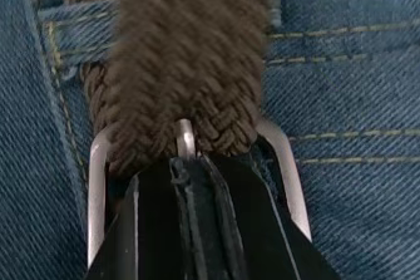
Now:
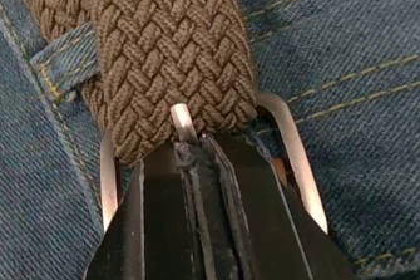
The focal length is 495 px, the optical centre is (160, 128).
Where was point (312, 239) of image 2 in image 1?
on the gripper
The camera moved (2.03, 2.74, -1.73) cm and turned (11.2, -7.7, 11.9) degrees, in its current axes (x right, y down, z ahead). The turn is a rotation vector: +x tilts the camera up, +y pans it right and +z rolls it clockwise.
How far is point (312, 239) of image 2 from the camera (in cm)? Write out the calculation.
Same point in image 1: it moves with the camera, so can't triangulate
Depth ≈ 6.3 cm
